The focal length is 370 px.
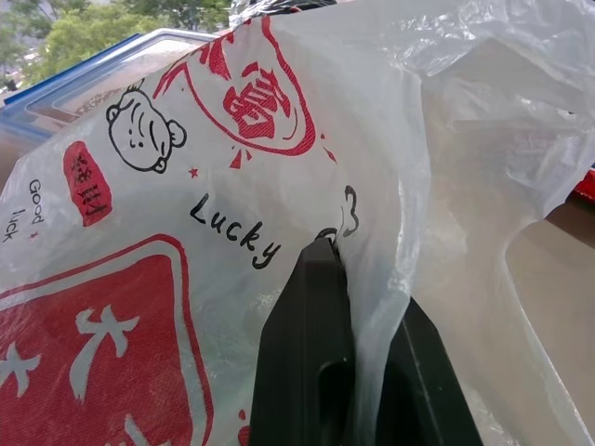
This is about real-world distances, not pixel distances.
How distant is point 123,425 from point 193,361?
2.6 cm

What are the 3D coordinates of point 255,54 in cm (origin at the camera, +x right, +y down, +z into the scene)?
(-1.4, -5.4, 11.7)

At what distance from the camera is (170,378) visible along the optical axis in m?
0.111

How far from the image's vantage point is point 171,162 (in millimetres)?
136

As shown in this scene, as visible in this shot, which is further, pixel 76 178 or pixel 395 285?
pixel 76 178

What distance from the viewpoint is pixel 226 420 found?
4.05 inches

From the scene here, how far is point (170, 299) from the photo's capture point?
125 millimetres

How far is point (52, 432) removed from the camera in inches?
4.31

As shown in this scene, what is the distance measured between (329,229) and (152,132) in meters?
0.087

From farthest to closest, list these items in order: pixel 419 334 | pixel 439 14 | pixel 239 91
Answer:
pixel 239 91
pixel 439 14
pixel 419 334

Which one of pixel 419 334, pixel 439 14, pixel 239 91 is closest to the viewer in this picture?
pixel 419 334

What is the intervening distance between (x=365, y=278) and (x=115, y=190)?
0.118 m

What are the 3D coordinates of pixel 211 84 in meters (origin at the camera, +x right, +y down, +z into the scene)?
(-0.031, -0.049, 0.130)

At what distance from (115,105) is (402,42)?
116 mm

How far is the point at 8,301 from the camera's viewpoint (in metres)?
0.138

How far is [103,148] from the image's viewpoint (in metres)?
0.150

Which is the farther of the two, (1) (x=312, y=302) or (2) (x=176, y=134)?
(2) (x=176, y=134)

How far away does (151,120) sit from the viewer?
0.139m

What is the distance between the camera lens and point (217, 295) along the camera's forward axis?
0.397 ft

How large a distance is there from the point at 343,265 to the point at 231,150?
0.071 meters

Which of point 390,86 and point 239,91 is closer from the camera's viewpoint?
point 390,86

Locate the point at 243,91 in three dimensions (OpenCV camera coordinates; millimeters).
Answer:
(-19, -45, 125)

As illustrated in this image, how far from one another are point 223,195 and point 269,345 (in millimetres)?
76
